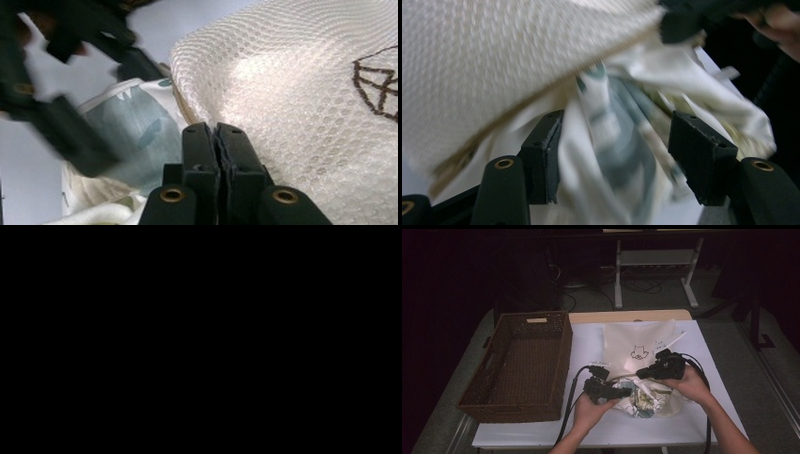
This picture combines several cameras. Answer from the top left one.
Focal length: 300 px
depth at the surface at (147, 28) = 0.312 metres
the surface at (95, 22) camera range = 0.171 metres
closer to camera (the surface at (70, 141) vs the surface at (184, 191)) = The surface at (184, 191)
